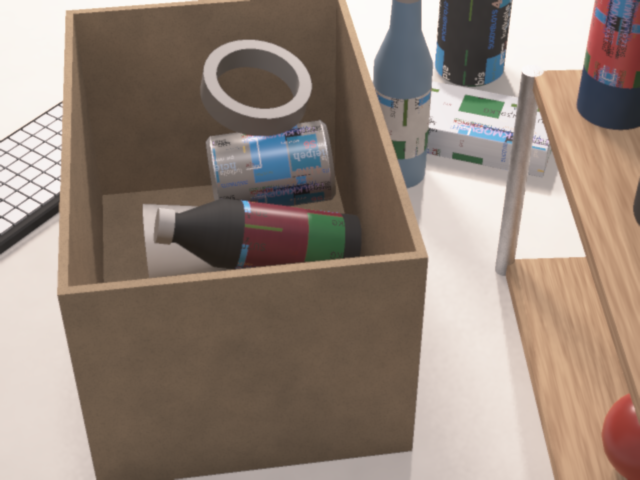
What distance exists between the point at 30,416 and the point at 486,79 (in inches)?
26.16

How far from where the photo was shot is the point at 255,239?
0.98 m

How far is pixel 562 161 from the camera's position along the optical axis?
891 millimetres

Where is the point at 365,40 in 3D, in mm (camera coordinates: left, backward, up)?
(-57, -1448, 248)

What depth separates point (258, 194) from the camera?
3.420 feet

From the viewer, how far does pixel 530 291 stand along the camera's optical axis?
1.09 m

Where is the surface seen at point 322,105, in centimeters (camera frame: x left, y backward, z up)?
(-0.3, -118.4, 13.7)

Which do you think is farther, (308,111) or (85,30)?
(308,111)

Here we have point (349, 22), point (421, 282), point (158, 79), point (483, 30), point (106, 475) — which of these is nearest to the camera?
point (421, 282)

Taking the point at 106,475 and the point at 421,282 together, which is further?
the point at 106,475

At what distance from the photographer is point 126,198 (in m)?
1.22

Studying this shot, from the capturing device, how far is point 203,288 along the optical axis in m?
0.81

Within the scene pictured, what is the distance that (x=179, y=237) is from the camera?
97.9 cm

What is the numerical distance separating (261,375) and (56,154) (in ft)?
1.56

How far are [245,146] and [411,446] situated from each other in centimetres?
30.1

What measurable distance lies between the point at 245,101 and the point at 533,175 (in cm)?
32.1

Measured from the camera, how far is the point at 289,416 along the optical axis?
0.92 metres
